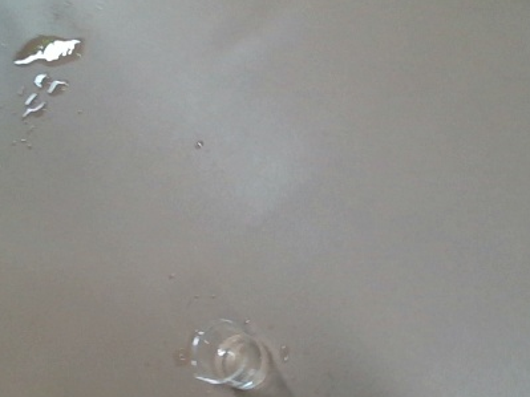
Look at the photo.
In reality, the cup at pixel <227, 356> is 54 mm wide.
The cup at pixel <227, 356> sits 462 mm from the camera.
